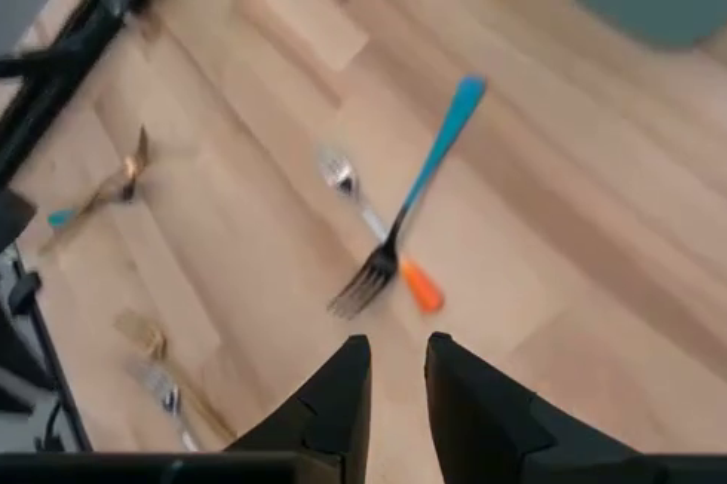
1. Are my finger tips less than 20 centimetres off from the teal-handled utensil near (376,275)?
No
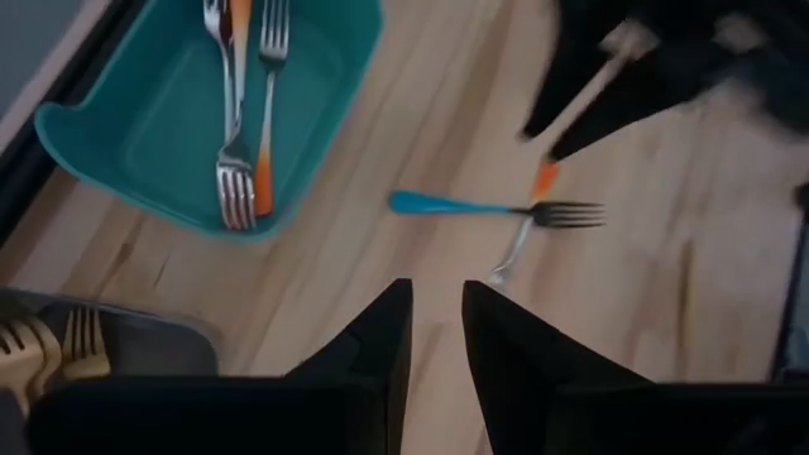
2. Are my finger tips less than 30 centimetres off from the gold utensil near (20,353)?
Yes
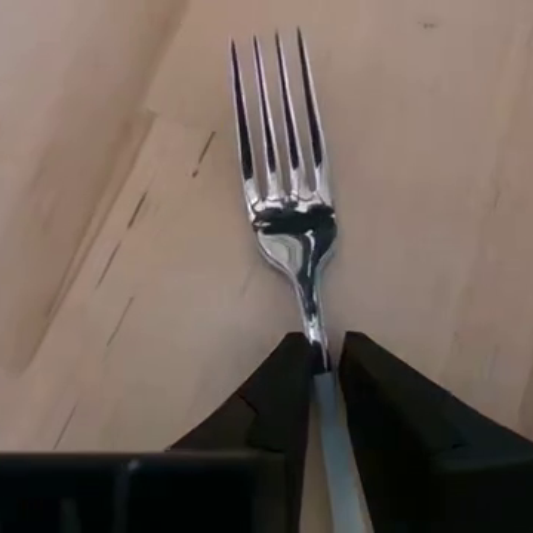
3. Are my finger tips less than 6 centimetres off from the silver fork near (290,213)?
Yes
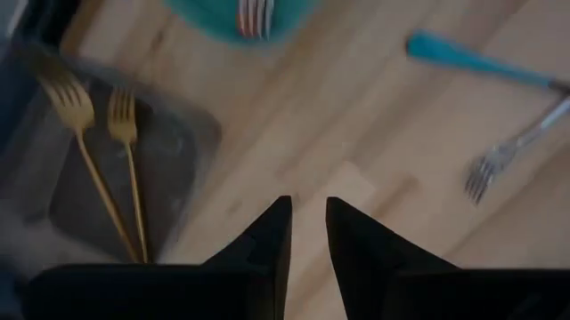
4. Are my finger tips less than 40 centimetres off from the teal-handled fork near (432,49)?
Yes
